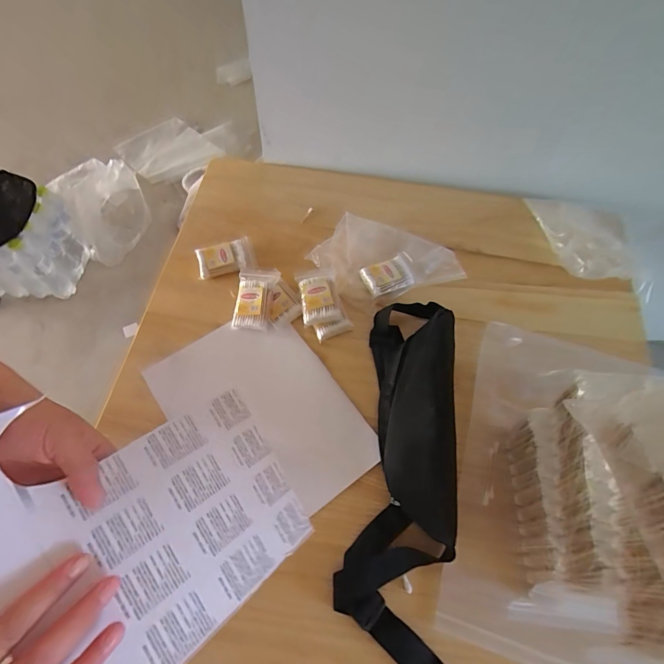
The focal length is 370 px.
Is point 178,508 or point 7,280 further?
point 7,280

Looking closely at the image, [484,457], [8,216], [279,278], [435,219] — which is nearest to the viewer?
[484,457]

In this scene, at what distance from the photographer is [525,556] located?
1.464 feet

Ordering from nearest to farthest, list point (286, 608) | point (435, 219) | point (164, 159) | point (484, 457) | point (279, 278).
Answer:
point (286, 608), point (484, 457), point (279, 278), point (435, 219), point (164, 159)

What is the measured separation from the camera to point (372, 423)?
518mm

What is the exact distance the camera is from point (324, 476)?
0.48 m

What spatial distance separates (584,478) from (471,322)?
266mm

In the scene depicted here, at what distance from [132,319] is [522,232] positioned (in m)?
1.16

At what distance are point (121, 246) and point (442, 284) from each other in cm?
115.8

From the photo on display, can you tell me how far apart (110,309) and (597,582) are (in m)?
1.36

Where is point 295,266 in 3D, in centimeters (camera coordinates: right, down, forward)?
(-6.0, -10.8, 61.7)

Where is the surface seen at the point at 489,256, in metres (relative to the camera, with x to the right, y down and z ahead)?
(0.269, -0.129, 0.639)

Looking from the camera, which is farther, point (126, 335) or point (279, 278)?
point (126, 335)

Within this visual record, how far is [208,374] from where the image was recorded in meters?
0.55

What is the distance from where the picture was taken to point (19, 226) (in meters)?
1.07

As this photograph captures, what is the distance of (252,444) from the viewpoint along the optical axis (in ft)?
1.16

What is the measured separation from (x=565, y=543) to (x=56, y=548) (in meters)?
0.45

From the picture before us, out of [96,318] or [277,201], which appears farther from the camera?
[96,318]

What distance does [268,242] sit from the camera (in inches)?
26.13

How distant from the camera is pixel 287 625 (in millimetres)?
418

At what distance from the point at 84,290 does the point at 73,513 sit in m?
1.19

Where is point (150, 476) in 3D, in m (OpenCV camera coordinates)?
(-0.147, 0.117, 0.303)

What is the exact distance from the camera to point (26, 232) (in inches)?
42.13
